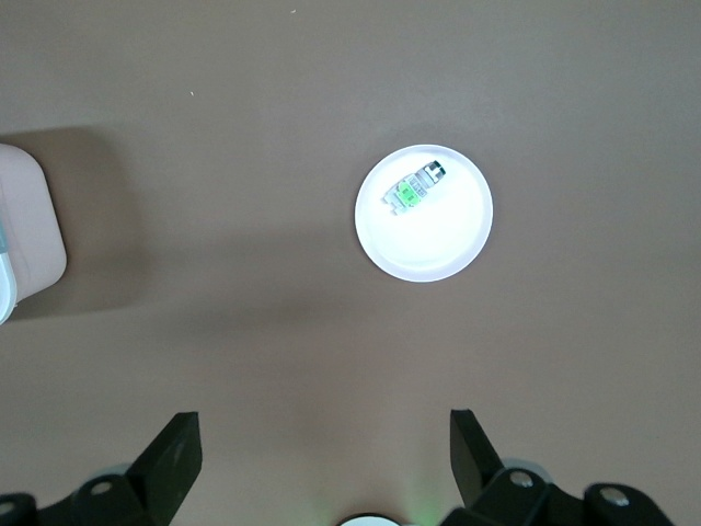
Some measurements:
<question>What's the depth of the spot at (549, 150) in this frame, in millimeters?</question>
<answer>About 563 mm</answer>
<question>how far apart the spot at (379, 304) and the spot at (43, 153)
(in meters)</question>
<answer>About 0.507 m</answer>
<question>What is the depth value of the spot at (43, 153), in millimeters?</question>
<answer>About 572 mm</answer>
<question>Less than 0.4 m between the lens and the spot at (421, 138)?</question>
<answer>No</answer>
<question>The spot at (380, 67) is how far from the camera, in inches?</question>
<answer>About 21.4 in</answer>
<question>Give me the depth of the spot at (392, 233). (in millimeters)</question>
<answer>About 589 mm</answer>
